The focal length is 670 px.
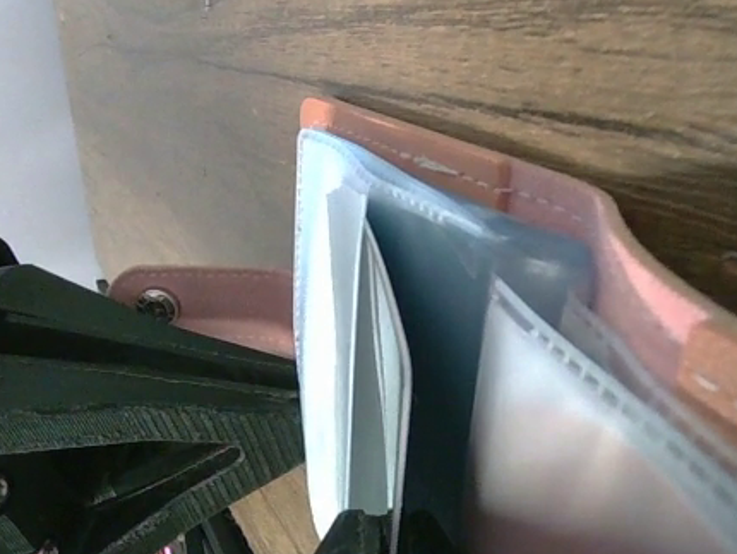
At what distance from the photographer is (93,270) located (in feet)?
2.24

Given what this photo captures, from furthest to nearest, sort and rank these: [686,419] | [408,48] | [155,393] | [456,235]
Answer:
[155,393], [408,48], [456,235], [686,419]

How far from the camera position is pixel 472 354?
8.2 cm

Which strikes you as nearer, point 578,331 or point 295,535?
point 578,331

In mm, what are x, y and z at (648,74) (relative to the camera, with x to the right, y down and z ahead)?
(27, -19, 64)

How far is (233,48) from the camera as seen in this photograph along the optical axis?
0.560 ft

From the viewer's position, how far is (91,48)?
39.9 cm

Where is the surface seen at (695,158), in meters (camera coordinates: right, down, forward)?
(0.030, -0.011, 0.061)

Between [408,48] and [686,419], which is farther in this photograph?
[408,48]

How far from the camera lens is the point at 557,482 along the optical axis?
6.9 centimetres

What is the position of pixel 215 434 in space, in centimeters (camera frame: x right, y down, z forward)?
(-3.0, 3.0, 12.8)

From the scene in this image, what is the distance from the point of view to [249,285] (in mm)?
159

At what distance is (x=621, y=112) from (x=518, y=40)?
0.02 m

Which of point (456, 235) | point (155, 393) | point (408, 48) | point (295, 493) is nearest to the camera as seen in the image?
point (456, 235)

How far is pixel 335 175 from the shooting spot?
4.13 inches

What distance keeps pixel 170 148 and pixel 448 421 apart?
20.3 cm

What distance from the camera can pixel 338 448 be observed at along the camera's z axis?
0.386 ft

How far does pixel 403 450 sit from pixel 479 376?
0.056 feet

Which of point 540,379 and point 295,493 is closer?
point 540,379

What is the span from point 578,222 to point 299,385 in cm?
8.0

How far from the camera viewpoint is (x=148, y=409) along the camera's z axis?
0.12 meters

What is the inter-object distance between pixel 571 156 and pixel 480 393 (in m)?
0.03

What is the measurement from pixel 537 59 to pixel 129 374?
0.300 ft
